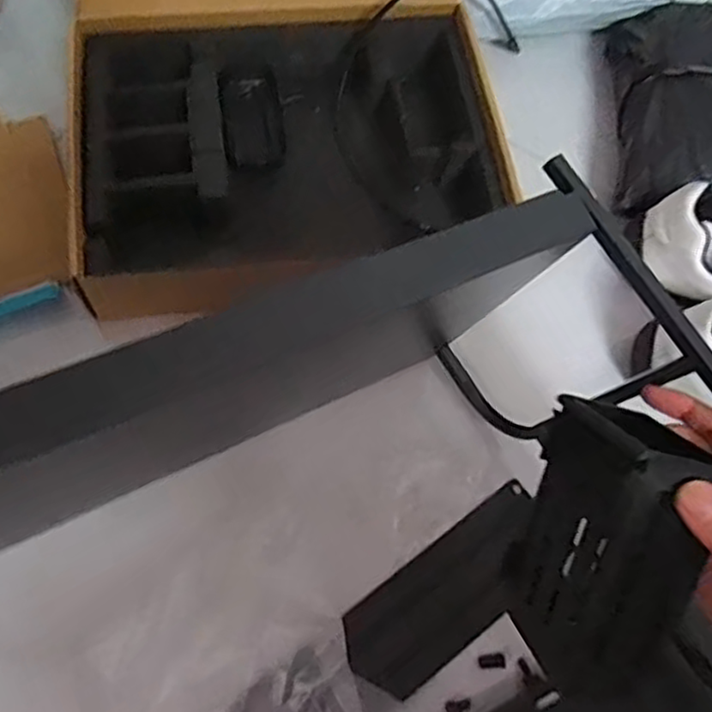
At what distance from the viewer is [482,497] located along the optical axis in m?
0.56

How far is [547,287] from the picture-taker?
62.2 centimetres

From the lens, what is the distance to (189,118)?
56.4cm

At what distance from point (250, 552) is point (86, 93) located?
408 mm

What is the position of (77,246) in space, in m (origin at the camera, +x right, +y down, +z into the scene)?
(-0.214, -0.084, 0.499)

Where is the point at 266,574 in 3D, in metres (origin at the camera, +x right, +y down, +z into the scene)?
(-0.062, 0.145, 0.458)

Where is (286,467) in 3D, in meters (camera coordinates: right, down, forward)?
(-0.056, 0.087, 0.533)

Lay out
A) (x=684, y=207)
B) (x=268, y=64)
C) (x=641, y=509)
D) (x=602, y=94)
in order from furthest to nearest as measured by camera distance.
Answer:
(x=602, y=94) → (x=268, y=64) → (x=684, y=207) → (x=641, y=509)

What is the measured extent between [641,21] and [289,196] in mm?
393

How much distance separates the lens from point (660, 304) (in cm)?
38.7

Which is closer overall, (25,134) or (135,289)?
(135,289)

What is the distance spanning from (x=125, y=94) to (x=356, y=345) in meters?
0.30

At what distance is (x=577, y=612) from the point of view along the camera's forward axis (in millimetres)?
339

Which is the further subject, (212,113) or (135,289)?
(212,113)

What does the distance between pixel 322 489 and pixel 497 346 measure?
0.694ft

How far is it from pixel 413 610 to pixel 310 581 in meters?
0.22

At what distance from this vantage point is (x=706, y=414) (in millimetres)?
395

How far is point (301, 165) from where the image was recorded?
0.64 metres

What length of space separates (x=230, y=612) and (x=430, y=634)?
0.27m

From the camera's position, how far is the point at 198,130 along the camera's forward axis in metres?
0.57

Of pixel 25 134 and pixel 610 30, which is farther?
pixel 610 30

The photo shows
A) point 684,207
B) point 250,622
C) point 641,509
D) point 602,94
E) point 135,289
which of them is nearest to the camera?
point 641,509

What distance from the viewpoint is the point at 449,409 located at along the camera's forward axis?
22.24 inches
